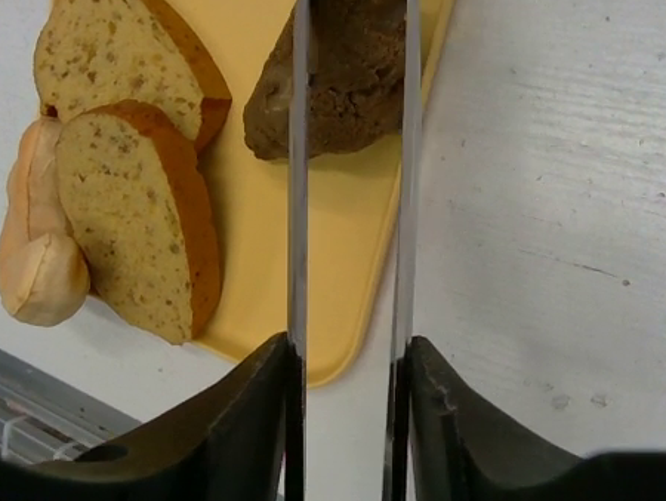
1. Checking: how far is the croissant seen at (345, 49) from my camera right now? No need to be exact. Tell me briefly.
The croissant seen at (345, 49) is at a depth of 19 cm.
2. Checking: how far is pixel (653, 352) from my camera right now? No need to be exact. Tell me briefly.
Pixel (653, 352) is at a depth of 21 cm.
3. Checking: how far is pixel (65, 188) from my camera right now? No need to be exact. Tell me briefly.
Pixel (65, 188) is at a depth of 29 cm.
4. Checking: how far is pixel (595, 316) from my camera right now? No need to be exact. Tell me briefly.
Pixel (595, 316) is at a depth of 22 cm.
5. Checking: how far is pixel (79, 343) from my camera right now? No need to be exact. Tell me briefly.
Pixel (79, 343) is at a depth of 36 cm.
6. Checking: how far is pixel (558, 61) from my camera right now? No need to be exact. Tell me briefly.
Pixel (558, 61) is at a depth of 22 cm.
